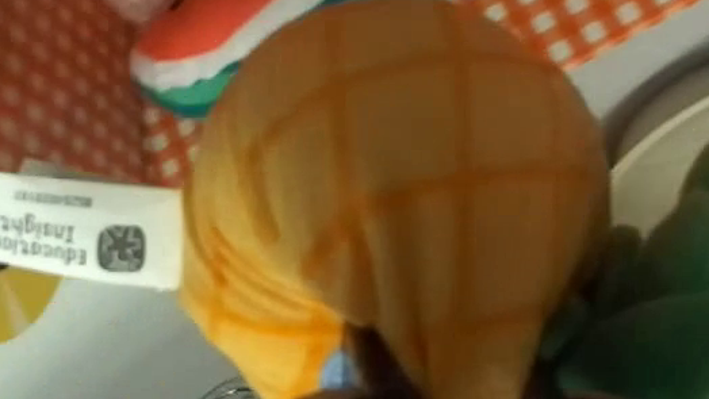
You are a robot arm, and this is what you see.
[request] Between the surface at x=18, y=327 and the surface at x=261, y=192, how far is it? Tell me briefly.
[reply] The surface at x=261, y=192 and the surface at x=18, y=327 are 6.0 inches apart.
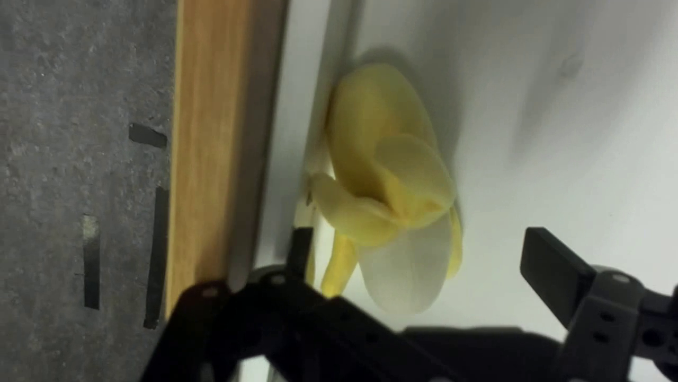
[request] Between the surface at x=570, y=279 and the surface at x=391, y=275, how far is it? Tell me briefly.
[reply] The surface at x=391, y=275 and the surface at x=570, y=279 are 3.2 inches apart.
